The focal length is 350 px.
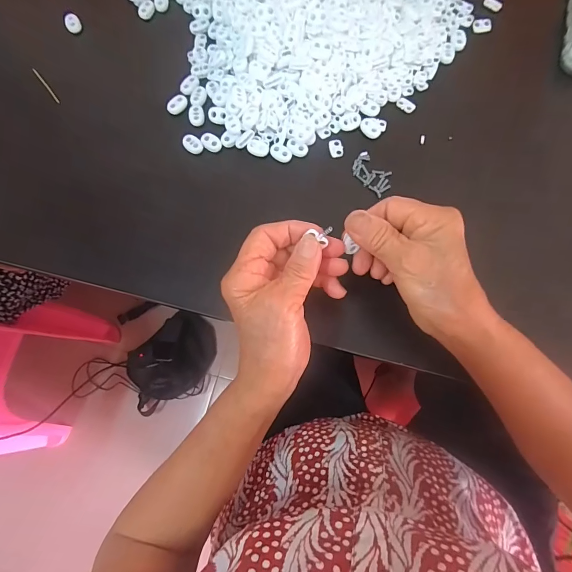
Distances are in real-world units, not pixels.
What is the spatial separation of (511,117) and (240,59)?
0.279m

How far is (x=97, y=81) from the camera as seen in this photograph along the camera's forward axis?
0.477 meters

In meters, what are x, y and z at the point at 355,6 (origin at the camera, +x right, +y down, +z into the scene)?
(0.073, -0.286, 0.371)

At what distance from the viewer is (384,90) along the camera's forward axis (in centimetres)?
35.9

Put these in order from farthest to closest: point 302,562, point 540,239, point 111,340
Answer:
1. point 111,340
2. point 540,239
3. point 302,562

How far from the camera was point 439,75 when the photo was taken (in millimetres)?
370

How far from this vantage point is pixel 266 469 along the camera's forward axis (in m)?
0.356

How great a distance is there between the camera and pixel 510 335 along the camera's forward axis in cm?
22.3

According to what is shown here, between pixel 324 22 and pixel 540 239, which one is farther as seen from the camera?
pixel 324 22

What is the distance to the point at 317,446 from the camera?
1.153 ft

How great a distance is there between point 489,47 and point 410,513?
46.5 cm

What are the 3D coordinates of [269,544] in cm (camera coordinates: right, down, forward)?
(-1.1, 17.5, 22.8)

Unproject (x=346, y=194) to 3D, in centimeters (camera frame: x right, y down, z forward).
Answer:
(5.9, -8.7, 34.1)

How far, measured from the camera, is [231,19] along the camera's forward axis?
1.251ft

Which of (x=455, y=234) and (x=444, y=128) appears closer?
(x=455, y=234)

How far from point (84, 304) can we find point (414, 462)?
0.993 metres

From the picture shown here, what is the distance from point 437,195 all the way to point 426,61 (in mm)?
150

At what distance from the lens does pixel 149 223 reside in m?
0.735

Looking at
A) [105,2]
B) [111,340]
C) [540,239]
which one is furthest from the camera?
[111,340]

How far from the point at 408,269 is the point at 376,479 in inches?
7.96

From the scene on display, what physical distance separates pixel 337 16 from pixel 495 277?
30.2cm

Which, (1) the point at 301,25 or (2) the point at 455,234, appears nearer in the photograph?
(2) the point at 455,234

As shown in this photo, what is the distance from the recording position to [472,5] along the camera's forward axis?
1.272 ft
